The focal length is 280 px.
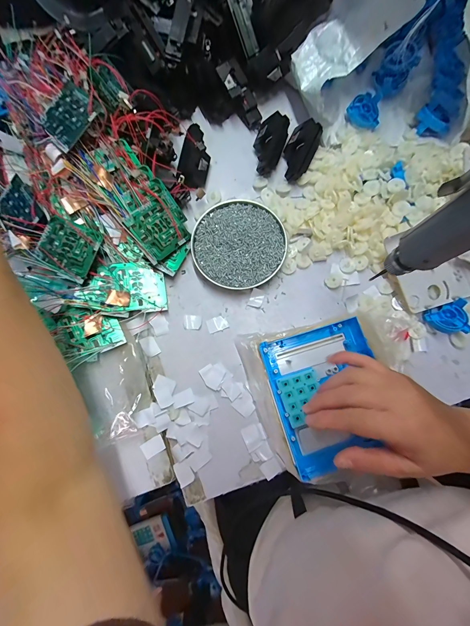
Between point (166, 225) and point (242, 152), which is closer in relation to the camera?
point (166, 225)

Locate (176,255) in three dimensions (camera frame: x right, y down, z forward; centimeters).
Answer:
(-8.6, -8.4, 40.4)

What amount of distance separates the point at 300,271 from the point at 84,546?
0.38 metres

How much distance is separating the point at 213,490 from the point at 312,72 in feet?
2.00

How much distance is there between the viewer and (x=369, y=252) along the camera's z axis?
1.307 ft

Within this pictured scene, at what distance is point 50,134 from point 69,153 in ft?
0.10

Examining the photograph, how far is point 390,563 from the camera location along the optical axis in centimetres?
21.5

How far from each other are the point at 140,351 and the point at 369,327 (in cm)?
31.7

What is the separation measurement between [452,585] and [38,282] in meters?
0.49

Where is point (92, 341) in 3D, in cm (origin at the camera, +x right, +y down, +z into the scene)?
(-19.0, 3.8, 36.8)

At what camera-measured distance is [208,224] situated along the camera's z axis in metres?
0.41

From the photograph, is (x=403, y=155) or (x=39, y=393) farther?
(x=403, y=155)

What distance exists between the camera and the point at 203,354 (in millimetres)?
393

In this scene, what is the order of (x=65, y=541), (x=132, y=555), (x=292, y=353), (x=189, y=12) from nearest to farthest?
(x=65, y=541) < (x=132, y=555) < (x=292, y=353) < (x=189, y=12)

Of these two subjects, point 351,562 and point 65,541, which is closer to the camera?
point 65,541

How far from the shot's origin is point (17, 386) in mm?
202

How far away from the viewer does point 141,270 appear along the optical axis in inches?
15.68

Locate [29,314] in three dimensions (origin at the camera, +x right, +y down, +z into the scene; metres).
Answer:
(-0.159, 0.001, 0.215)

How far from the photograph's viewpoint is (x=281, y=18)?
1.319ft

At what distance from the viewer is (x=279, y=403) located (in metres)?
0.34

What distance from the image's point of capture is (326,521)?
276 mm

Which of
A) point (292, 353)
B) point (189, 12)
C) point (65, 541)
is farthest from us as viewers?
point (189, 12)

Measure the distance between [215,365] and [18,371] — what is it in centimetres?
22.7
